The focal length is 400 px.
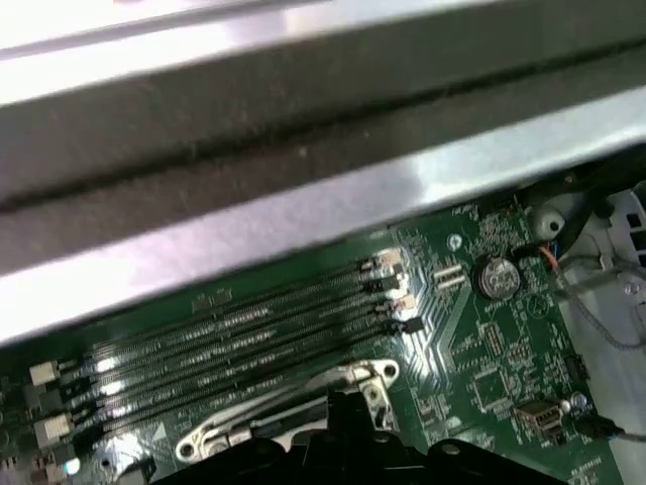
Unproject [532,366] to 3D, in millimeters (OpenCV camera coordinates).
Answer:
(104, 59, 197)

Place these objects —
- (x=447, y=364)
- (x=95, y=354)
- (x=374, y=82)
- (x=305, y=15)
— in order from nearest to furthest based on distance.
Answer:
1. (x=374, y=82)
2. (x=95, y=354)
3. (x=447, y=364)
4. (x=305, y=15)

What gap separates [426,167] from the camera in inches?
1.51

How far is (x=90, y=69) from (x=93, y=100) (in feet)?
0.69

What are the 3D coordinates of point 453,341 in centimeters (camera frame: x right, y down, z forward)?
(6.3, 4.5, 19.2)

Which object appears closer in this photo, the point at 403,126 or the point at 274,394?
the point at 403,126

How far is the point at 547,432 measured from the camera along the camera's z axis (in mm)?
187

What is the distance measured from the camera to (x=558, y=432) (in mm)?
185

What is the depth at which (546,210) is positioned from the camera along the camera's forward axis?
22.5cm

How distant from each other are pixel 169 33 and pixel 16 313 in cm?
22.2

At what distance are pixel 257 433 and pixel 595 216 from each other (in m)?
0.22

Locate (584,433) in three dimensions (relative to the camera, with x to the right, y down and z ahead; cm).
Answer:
(12.9, 9.2, 19.5)

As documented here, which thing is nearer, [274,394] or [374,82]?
[374,82]

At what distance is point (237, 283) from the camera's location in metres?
0.18

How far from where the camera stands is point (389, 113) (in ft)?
0.12

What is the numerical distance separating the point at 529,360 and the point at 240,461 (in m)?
0.16

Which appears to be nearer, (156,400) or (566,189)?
(156,400)

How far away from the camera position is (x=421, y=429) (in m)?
0.18

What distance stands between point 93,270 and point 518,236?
20.9cm

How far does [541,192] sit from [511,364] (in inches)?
3.39

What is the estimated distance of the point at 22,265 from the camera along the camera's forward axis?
0.103 feet

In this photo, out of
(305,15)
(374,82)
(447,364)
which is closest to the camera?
(374,82)

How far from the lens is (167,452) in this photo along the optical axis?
165mm
